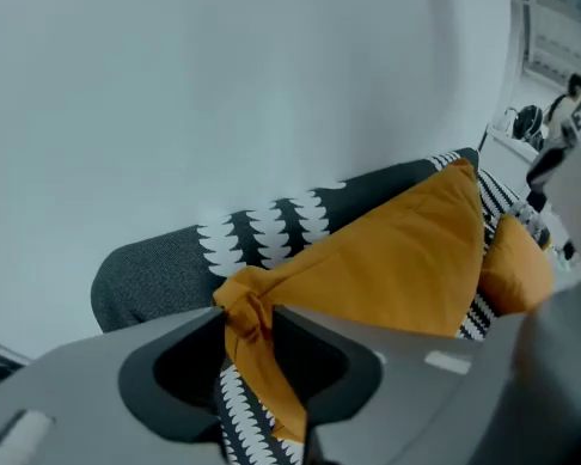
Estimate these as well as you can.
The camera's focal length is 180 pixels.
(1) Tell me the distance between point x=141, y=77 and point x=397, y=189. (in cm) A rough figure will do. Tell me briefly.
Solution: The distance of point x=141, y=77 from point x=397, y=189 is about 46 centimeters.
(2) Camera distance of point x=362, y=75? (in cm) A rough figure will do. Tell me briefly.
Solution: The camera sees point x=362, y=75 at a depth of 21 centimeters.
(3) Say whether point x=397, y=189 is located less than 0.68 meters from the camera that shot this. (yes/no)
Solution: yes
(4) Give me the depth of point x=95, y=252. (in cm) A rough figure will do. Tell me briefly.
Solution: Point x=95, y=252 is at a depth of 15 centimeters.
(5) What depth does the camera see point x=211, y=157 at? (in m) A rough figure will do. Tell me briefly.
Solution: Point x=211, y=157 appears at a camera distance of 0.18 meters.
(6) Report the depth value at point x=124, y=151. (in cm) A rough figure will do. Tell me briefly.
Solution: Point x=124, y=151 has a depth from the camera of 12 centimeters.
